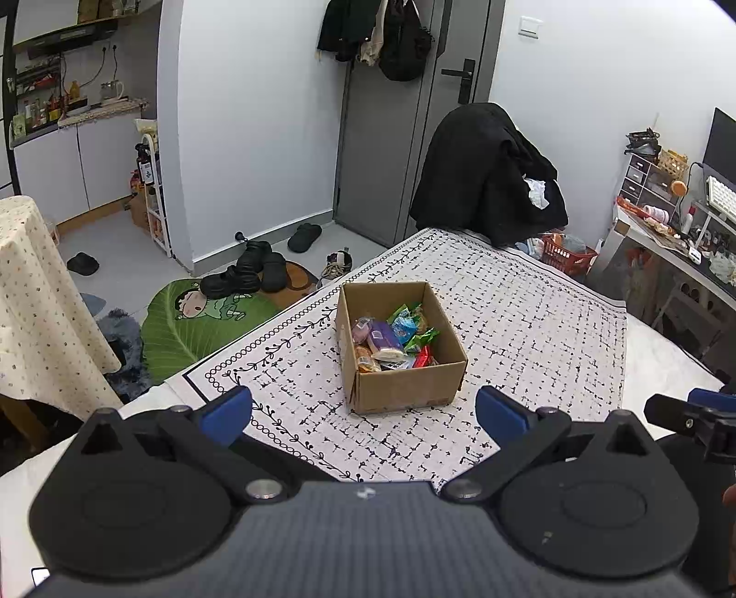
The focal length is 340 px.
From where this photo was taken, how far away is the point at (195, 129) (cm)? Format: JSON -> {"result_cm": 106.5}
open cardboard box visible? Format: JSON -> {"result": true}
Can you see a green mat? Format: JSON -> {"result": true}
